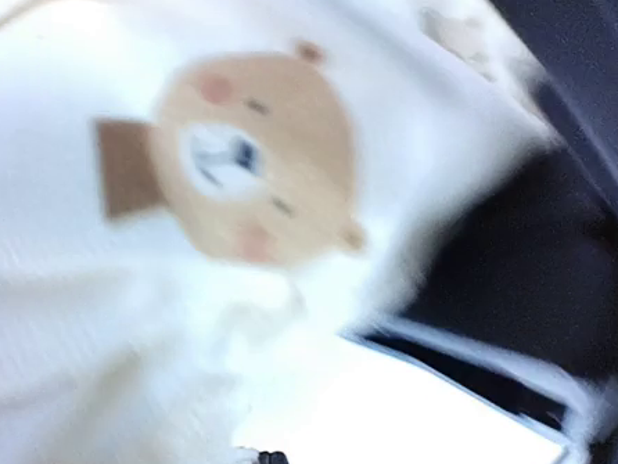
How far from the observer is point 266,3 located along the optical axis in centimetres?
7.8

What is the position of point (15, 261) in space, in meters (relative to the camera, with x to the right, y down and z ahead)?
(-0.052, 0.005, 0.072)

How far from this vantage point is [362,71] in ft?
0.272

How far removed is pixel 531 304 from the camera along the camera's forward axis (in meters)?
0.076

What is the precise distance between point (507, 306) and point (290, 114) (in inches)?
2.04

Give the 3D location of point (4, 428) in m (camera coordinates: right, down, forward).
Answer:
(-0.052, 0.035, 0.065)

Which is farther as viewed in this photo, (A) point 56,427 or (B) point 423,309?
(B) point 423,309

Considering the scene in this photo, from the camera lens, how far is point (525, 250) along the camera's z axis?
81 millimetres

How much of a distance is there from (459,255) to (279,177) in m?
0.039

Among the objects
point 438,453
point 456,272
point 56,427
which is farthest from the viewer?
point 438,453

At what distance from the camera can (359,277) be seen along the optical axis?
0.095m

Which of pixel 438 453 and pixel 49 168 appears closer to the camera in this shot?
pixel 49 168

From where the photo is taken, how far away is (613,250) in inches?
2.71

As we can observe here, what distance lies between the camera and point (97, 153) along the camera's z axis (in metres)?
0.077

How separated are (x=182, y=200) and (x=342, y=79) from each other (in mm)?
37

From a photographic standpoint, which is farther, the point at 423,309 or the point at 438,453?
the point at 438,453

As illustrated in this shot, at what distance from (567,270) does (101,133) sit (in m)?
0.085

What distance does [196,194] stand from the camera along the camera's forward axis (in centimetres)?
8.5

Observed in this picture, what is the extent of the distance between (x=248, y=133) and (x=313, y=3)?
28mm

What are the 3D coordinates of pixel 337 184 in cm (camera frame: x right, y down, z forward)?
(0.5, -0.9, 8.7)

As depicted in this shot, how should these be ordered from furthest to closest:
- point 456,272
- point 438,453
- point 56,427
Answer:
point 438,453, point 456,272, point 56,427

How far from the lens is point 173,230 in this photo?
0.085 meters
